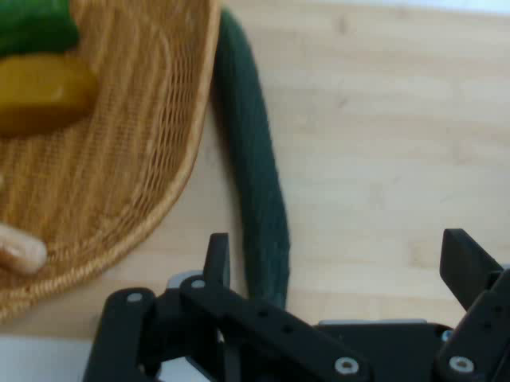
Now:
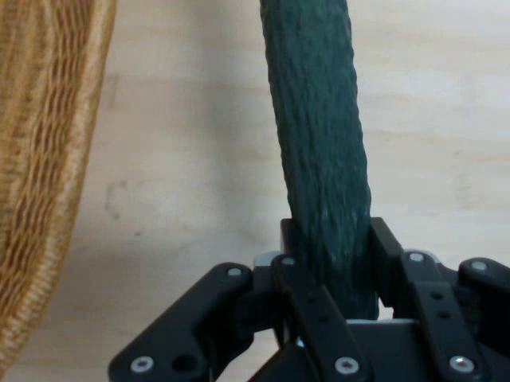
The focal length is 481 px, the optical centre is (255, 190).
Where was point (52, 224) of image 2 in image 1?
[190, 142]
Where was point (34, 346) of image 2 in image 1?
[161, 245]
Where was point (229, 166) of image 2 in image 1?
[288, 138]
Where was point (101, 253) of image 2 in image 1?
[203, 190]
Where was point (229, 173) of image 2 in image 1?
[287, 142]
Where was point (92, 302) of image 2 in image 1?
[197, 220]
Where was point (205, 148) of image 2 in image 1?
[271, 127]
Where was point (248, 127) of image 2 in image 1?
[300, 114]
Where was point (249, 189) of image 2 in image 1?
[302, 153]
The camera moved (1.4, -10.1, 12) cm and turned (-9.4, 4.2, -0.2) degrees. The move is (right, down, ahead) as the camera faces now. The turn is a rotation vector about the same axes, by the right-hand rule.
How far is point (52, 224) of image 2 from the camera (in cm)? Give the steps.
Match in image 1: (190, 142)
Lens distortion: small
With the camera's turn undone = (190, 142) rotated by (9.4, -4.2, 0.2) degrees = (151, 59)
Shift in y = 59 - 224 = -165 px
Pixels from centre = 59 - 190 = -131 px
Depth = (focal length × move down - pixels from centre × move ahead) / shift = (481 × (-10.1) - (-131) × 12) / (-165) = (-4858.1 - (-1572)) / (-165) = -3286.1 / (-165) = 19.9 cm
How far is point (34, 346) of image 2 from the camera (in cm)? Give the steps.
Match in image 1: (161, 245)
Lens distortion: small
With the camera's turn undone = (161, 245) rotated by (9.4, -4.2, 0.2) degrees = (124, 166)
Shift in y = 166 - 346 = -180 px
Pixels from centre = 166 - 190 = -24 px
Depth = (focal length × move down - pixels from centre × move ahead) / shift = (481 × (-10.1) - (-24) × 12) / (-180) = (-4858.1 - (-288)) / (-180) = -4570.1 / (-180) = 25.4 cm
